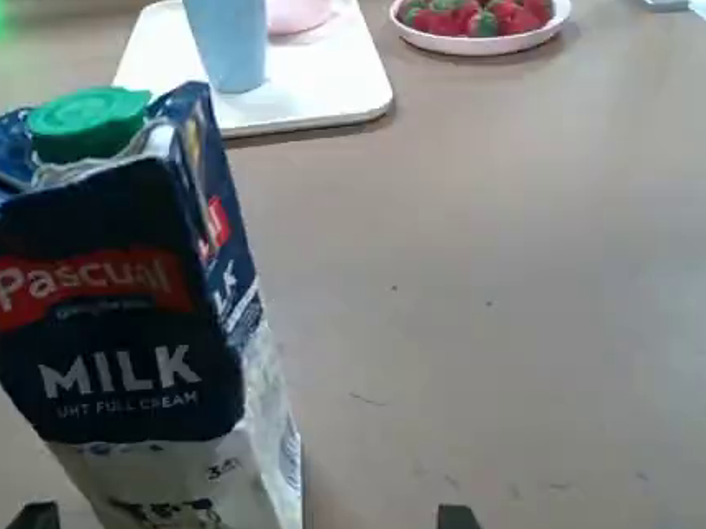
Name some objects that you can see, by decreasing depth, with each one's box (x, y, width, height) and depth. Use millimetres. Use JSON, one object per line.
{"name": "red strawberry", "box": [410, 10, 28, 23], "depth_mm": 646}
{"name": "red strawberry", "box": [429, 12, 31, 24], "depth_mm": 634}
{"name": "red strawberry", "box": [466, 10, 33, 28], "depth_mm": 619}
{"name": "red strawberry", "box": [501, 8, 41, 26], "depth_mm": 617}

